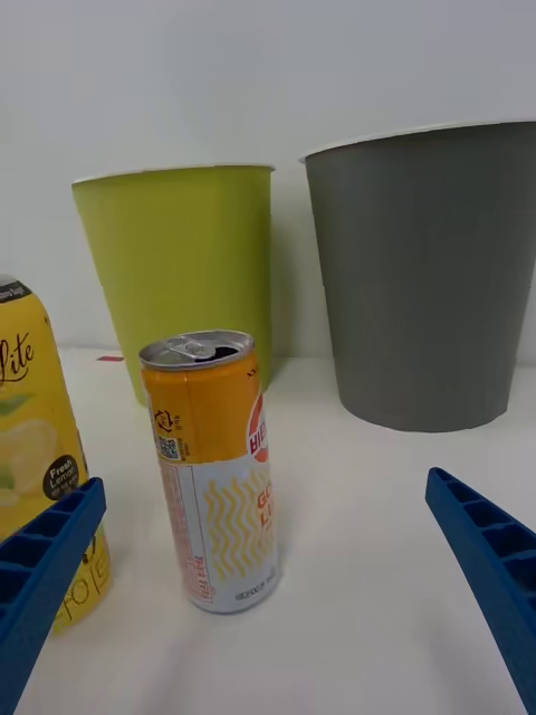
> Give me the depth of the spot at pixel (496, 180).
The camera is 28.9 cm from the spot at pixel (496, 180).
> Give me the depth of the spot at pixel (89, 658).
The camera is 20.3 cm from the spot at pixel (89, 658).
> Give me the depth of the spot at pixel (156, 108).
The camera is 53.0 cm from the spot at pixel (156, 108).
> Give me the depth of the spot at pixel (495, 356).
The camera is 35.0 cm from the spot at pixel (495, 356).
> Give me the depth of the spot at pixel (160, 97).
The camera is 52.3 cm from the spot at pixel (160, 97).
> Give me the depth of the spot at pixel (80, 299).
The camera is 68.4 cm from the spot at pixel (80, 299).
